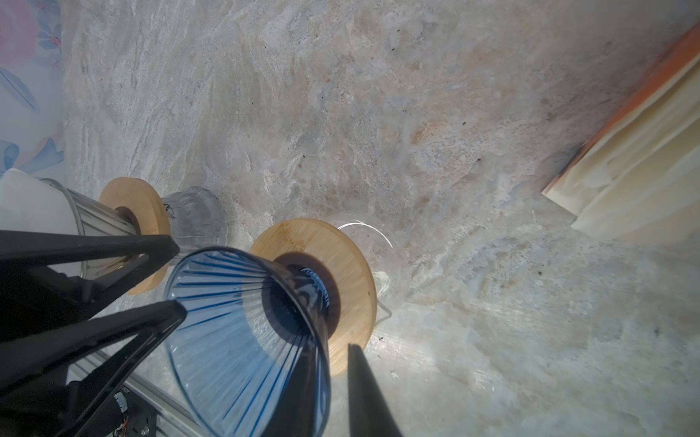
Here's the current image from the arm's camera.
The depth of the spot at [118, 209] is 266mm.
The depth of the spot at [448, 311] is 239mm.
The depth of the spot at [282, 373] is 149mm.
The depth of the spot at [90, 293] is 144mm.
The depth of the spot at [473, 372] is 233mm.
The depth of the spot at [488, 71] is 215mm.
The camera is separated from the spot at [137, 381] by 460mm.
